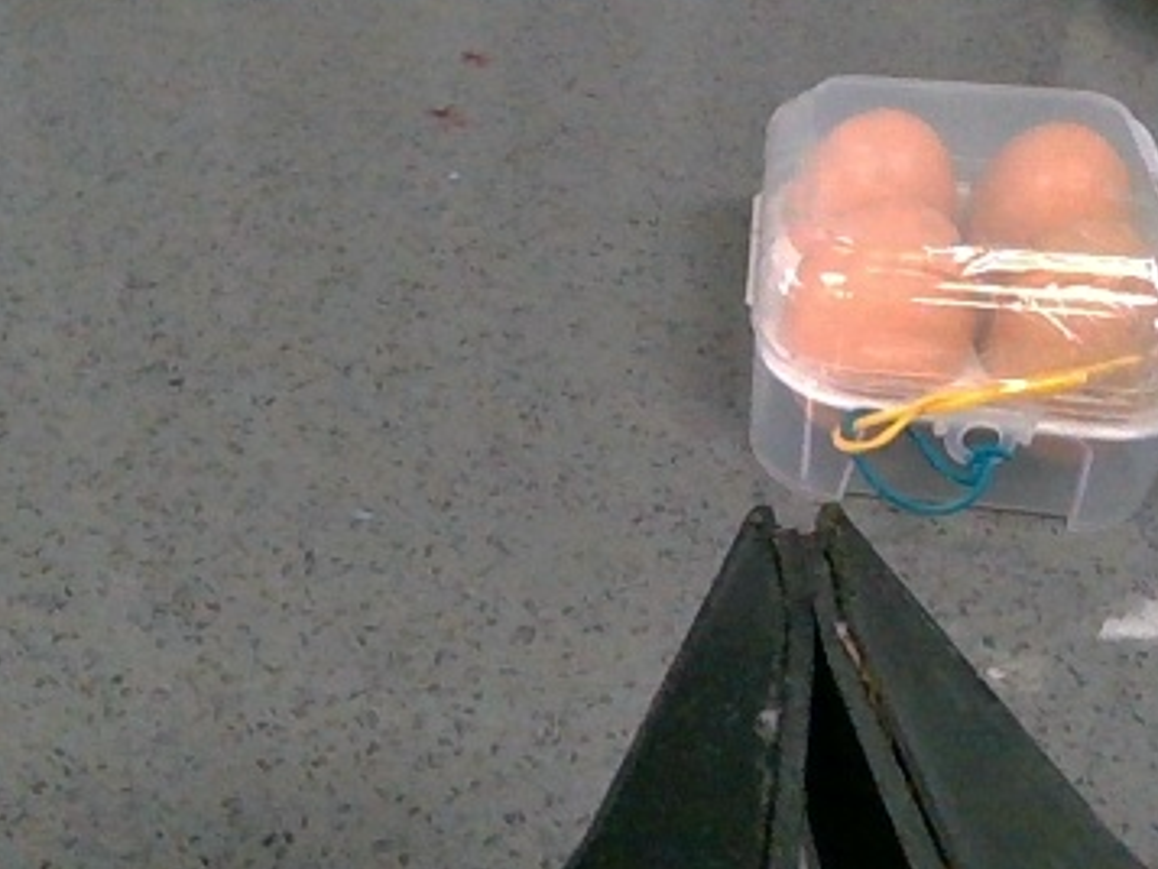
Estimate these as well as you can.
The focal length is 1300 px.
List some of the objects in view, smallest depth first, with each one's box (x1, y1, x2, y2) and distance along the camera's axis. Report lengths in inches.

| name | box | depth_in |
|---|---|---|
| brown egg | [778, 201, 973, 389] | 10.8 |
| brown egg | [967, 120, 1132, 246] | 12.1 |
| brown egg | [788, 107, 957, 246] | 12.4 |

